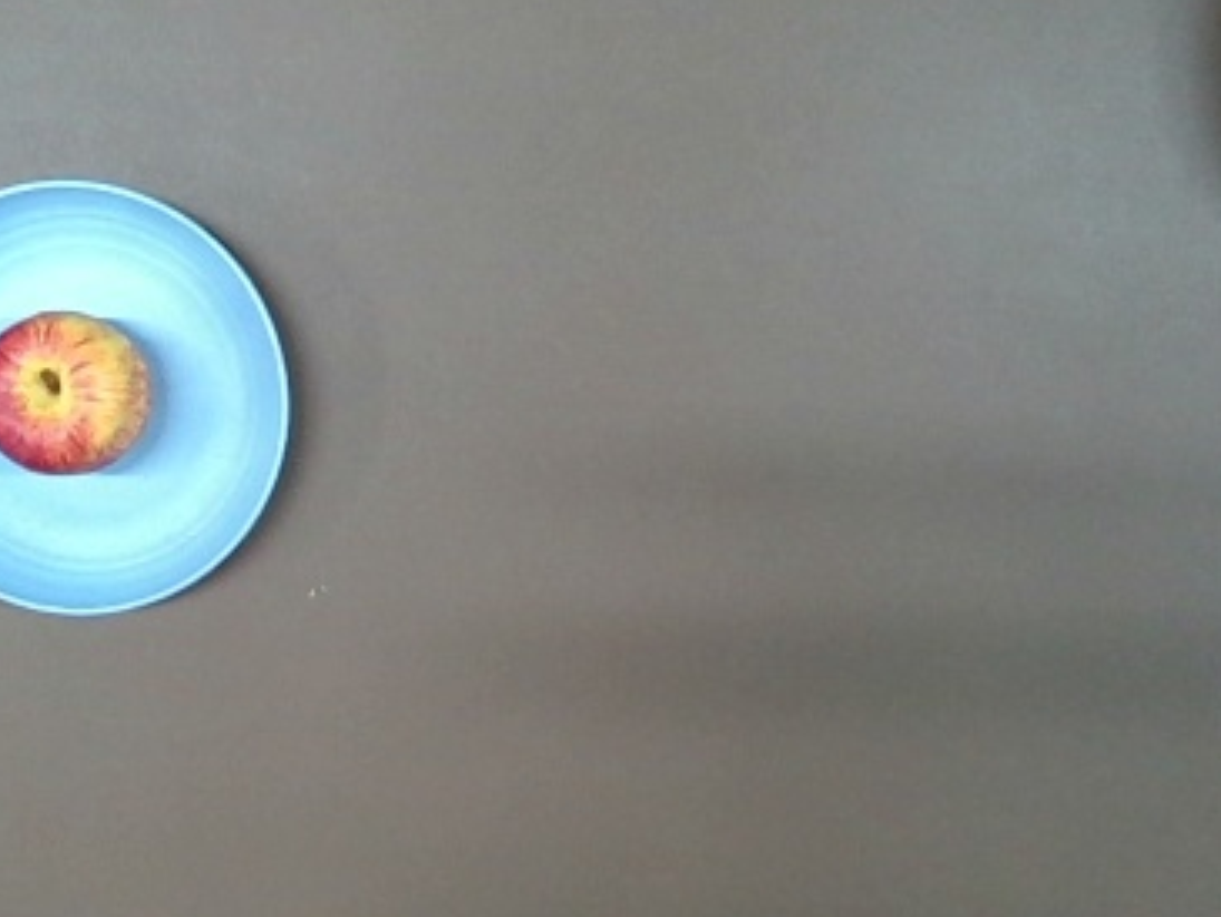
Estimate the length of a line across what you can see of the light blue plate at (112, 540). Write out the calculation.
Physical size ≈ 20.0 cm
Edge pixels: (73, 182), (73, 614)
Size in the image = 614 - 182 = 432 px
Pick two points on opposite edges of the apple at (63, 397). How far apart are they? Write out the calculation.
Physical size ≈ 6.9 cm
Edge pixels: (63, 312), (63, 473)
Size in the image = 473 - 312 = 161 px
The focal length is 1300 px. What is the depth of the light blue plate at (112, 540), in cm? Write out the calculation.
Depth = focal length * physical size / size in the image = 1300 * 20.0 / 432 = 60.2 cm
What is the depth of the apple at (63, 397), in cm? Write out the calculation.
Depth = focal length * physical size / size in the image = 1300 * 6.9 / 161 = 55.7 cm
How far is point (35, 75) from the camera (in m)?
0.595
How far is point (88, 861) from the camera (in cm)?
65.7
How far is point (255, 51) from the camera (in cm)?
59.2
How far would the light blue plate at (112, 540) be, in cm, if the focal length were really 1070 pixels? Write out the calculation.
Depth = focal length * physical size / size in the image = 1070 * 20.0 / 432 = 49.5 cm
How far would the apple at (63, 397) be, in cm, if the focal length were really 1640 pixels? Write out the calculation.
Depth = focal length * physical size / size in the image = 1640 * 6.9 / 161 = 70.3 cm
